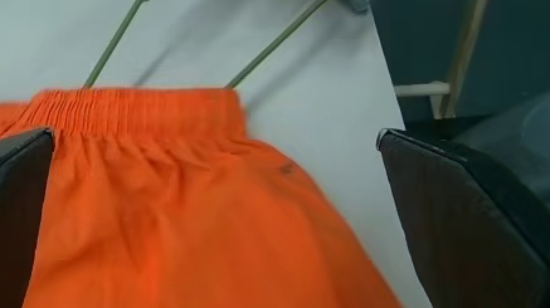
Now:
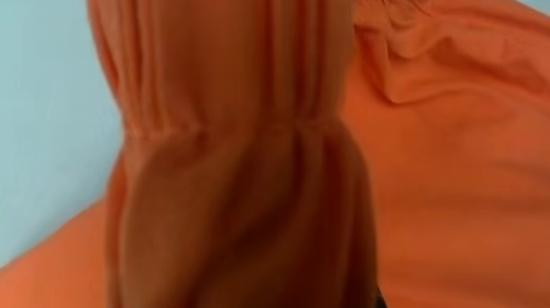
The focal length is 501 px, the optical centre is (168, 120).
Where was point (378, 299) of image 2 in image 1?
on the gripper
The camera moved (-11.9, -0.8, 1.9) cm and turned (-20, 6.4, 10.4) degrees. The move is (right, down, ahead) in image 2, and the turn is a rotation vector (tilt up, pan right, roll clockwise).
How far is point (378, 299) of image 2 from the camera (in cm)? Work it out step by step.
In image 1: it moves with the camera, so can't triangulate
Depth by eye ≈ 7.5 cm
